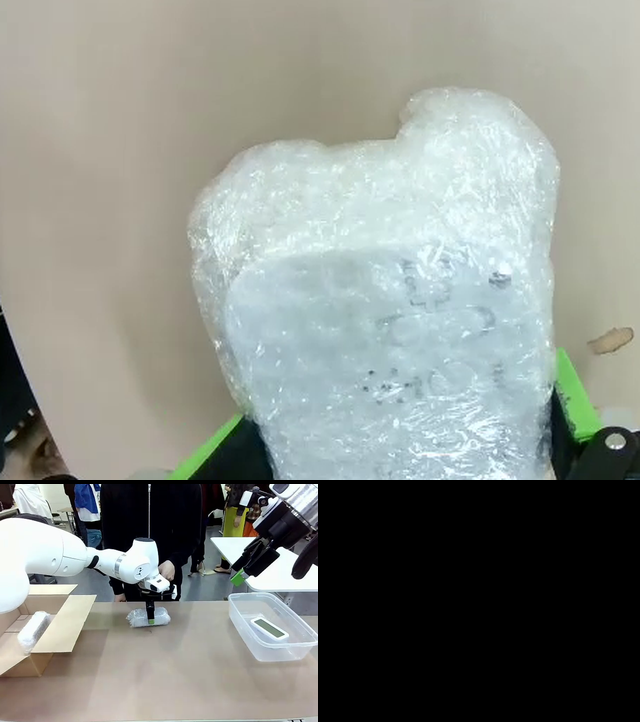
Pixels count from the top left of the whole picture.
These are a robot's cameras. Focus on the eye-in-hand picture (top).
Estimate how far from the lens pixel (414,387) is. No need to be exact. Around 11 cm
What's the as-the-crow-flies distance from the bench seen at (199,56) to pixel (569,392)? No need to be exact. Around 14 cm
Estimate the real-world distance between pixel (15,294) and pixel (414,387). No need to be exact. Around 17 cm
